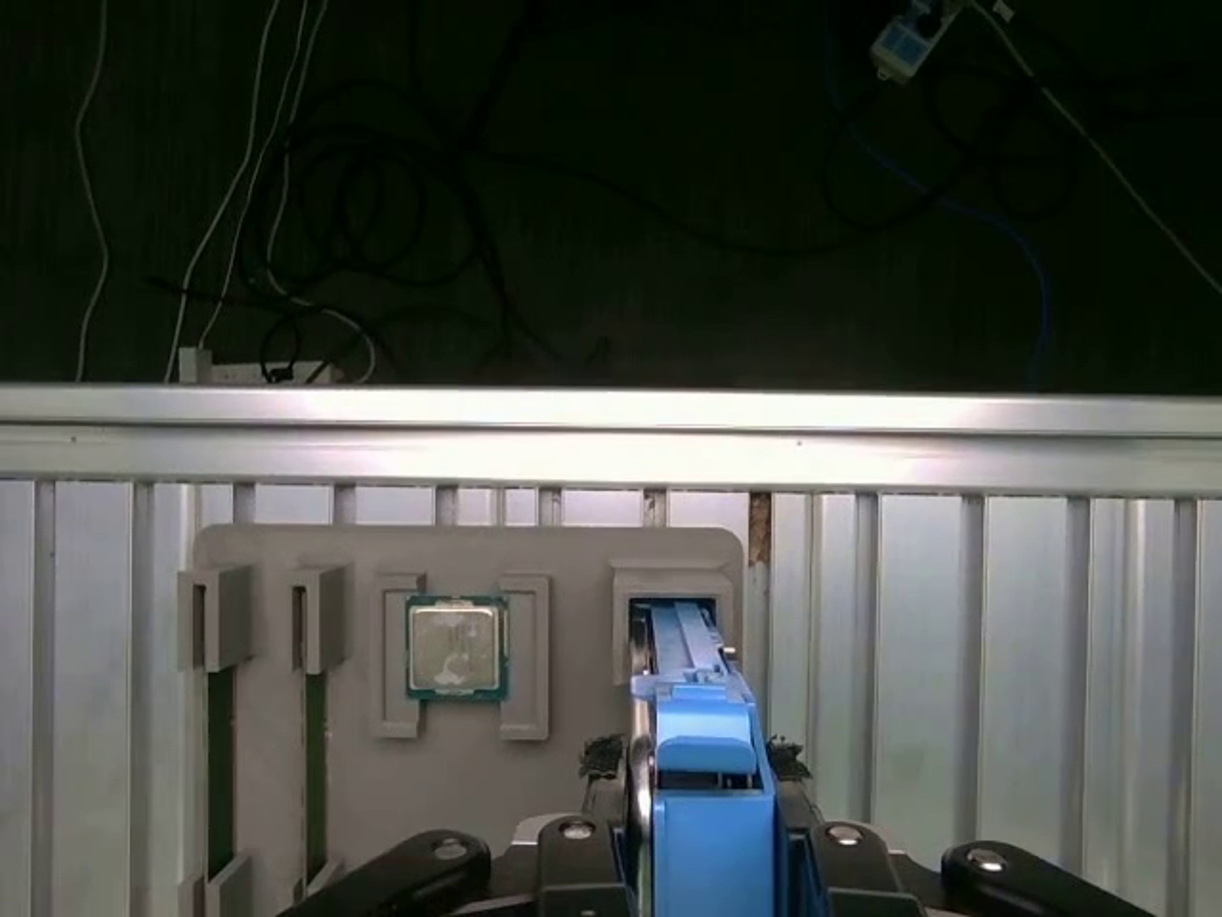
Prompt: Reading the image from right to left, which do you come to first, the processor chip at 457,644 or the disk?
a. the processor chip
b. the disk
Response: b

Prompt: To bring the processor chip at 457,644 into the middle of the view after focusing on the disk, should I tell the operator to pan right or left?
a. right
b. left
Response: b

